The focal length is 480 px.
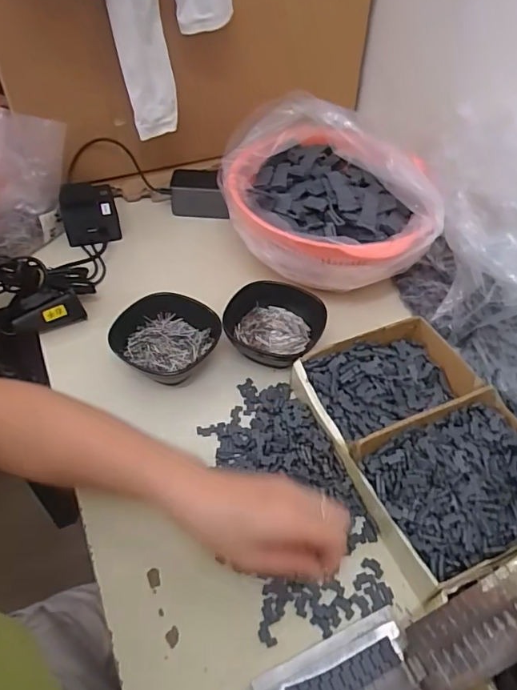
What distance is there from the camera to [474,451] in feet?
1.461

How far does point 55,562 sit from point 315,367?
0.894m

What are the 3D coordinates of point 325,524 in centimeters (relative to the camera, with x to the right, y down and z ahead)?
(4.5, 12.1, 32.6)

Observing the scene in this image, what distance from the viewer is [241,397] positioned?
1.688 ft

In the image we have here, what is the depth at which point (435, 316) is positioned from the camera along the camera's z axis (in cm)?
57.2

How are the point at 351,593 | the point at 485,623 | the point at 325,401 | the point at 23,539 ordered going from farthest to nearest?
the point at 23,539 > the point at 325,401 > the point at 351,593 > the point at 485,623

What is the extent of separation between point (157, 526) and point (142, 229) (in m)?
0.439

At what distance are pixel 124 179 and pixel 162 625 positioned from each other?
0.594 m

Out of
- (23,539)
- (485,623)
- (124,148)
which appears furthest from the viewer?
(23,539)

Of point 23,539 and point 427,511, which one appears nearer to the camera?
point 427,511

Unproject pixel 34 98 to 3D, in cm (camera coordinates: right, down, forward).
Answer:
(-29.9, -32.8, 64.5)

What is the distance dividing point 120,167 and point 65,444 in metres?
0.484

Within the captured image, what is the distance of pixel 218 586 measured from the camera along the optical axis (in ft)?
1.289

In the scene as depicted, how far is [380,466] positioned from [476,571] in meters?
0.104

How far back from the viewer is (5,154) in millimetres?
632

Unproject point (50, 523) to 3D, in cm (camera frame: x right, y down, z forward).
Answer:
(-47.7, 40.9, 111.4)

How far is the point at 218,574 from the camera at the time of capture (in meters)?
0.399

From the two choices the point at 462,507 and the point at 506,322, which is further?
the point at 506,322

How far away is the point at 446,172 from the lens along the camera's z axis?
54.9cm

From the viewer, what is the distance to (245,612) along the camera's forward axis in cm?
38.1

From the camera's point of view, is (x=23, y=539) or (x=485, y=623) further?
(x=23, y=539)

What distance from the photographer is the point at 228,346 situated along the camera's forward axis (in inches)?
21.59

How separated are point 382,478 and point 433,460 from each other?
4.9cm
